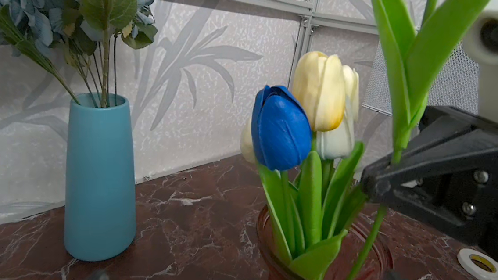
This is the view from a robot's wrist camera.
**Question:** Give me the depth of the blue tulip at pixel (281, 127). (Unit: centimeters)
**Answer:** 15.1 cm.

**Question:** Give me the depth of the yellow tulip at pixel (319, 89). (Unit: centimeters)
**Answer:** 16.5 cm.

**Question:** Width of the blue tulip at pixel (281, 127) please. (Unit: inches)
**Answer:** I'd say 1.3 in.

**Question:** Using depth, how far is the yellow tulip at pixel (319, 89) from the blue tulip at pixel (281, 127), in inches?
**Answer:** That's roughly 1.3 in.

